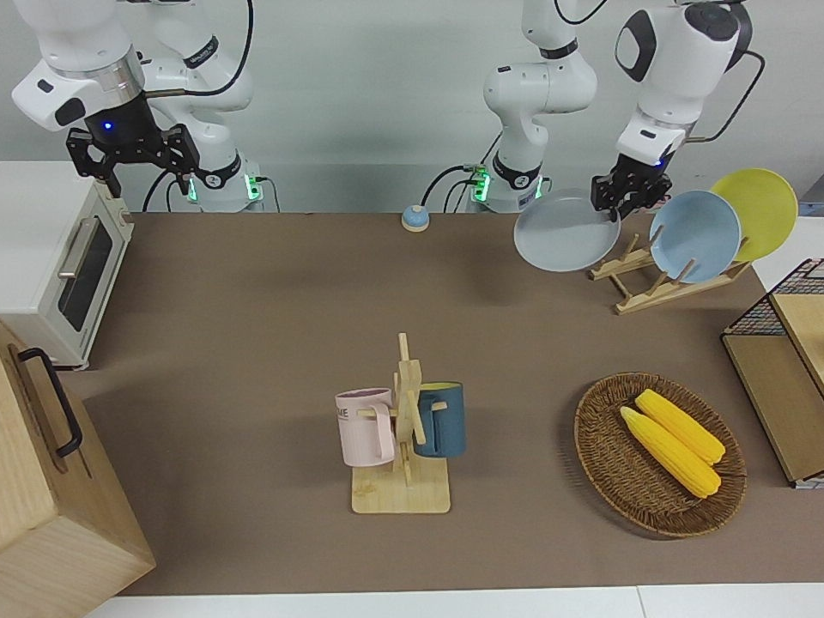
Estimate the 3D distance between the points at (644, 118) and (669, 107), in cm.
3.8
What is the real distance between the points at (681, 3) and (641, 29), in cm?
16.2
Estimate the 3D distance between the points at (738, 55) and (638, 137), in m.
0.19
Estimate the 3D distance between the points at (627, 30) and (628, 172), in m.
0.21
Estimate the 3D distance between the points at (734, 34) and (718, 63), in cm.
3.6
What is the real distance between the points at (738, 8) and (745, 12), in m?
0.01
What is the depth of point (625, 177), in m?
0.86
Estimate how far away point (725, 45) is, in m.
0.67
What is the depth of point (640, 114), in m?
0.78
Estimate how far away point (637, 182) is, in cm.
87.5
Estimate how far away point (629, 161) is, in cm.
83.2
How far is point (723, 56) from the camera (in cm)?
67.9
